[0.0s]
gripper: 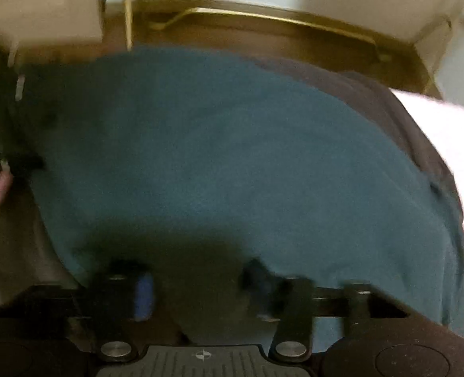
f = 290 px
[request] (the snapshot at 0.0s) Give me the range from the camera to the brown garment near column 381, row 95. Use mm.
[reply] Approx. 321 mm.
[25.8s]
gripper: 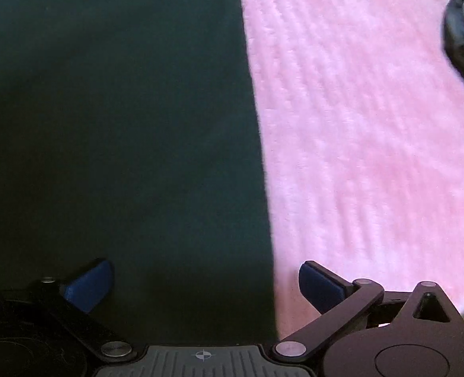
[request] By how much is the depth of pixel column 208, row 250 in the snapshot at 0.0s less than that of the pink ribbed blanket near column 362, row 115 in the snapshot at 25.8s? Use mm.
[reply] 64 mm.
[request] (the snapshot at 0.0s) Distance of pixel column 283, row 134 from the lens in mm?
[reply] Approx. 191 mm.
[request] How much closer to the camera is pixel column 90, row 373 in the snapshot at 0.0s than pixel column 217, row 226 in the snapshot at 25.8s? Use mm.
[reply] 116 mm.
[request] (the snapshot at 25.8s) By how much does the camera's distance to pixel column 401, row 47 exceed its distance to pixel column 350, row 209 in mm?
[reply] Approx. 84 mm.
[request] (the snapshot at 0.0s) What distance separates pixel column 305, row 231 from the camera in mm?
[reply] Approx. 174 mm.
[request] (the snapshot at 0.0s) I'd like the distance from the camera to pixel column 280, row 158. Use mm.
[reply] Approx. 194 mm.
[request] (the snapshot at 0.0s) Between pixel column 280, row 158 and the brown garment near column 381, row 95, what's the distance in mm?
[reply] Approx. 223 mm.
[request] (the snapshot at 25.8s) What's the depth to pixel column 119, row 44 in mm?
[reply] Approx. 171 mm.
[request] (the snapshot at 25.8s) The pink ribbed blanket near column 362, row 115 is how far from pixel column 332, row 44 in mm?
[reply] Approx. 73 mm.
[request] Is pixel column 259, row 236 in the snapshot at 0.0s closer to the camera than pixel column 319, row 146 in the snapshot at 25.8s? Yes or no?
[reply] Yes.
